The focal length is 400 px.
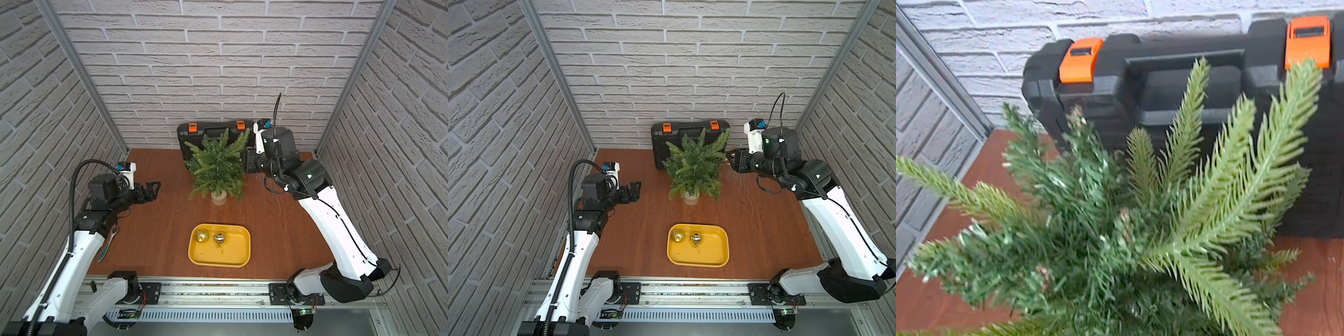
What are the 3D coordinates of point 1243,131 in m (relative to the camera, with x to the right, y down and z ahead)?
(0.055, -0.014, 0.173)

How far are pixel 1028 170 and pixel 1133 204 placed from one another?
6.8 cm

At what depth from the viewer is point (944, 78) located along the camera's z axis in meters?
0.914

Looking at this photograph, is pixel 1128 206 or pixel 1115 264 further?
pixel 1128 206

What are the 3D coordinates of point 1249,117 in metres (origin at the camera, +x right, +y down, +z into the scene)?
(0.057, -0.020, 0.170)

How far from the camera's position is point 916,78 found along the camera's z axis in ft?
2.888

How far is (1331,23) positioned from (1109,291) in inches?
11.92

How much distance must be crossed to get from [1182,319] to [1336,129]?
0.788 feet

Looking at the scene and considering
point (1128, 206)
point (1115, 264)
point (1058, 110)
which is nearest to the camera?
point (1115, 264)

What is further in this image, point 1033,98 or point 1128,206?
point 1033,98

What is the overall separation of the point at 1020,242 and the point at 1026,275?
0.050 ft

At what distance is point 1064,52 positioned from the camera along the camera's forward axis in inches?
18.17

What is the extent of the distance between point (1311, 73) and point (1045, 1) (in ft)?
1.877

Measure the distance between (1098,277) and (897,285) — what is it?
0.655 metres

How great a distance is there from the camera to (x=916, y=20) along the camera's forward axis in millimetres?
840

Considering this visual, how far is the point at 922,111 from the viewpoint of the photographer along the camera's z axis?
2.927ft

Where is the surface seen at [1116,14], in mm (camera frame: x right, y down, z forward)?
(2, -205, 628)

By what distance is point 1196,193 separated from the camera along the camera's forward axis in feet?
0.660

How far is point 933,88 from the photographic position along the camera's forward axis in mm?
912

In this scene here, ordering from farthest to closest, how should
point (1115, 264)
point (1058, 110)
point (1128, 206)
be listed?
1. point (1058, 110)
2. point (1128, 206)
3. point (1115, 264)

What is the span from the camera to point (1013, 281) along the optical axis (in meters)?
0.195

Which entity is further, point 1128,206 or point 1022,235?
point 1128,206

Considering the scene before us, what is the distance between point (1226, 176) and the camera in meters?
0.186
